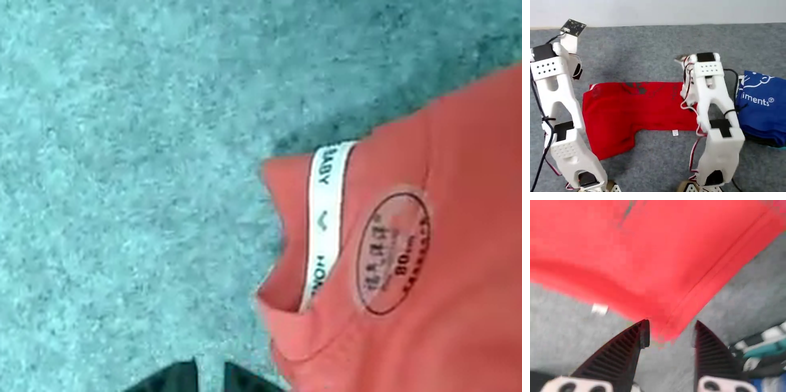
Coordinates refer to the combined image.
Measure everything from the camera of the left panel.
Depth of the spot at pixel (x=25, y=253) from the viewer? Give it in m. 0.241 m
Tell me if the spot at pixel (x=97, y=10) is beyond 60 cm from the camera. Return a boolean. False
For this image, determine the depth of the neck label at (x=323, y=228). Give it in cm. 21.2 cm
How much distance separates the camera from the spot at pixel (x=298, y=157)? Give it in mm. 223 mm
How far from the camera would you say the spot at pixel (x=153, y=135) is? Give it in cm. 23.1 cm
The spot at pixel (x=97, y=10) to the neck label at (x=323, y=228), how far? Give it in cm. 9.5 cm
